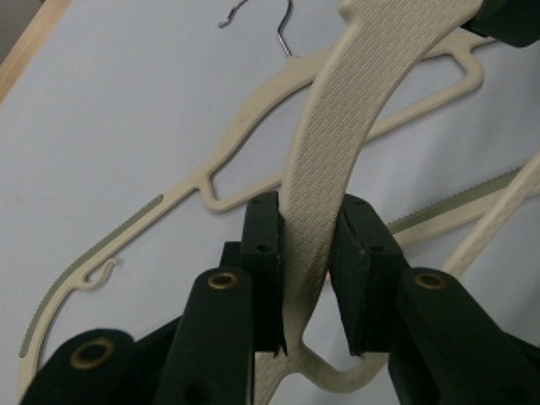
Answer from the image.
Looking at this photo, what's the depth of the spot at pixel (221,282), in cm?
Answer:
6.9 centimetres
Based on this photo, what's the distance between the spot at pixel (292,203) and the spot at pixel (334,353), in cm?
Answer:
9.1 centimetres
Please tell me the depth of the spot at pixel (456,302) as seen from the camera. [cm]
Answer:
6.2 centimetres
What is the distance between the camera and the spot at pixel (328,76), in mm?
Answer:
75 millimetres
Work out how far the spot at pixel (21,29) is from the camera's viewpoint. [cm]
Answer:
166.4 centimetres
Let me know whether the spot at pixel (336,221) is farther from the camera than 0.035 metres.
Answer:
Yes
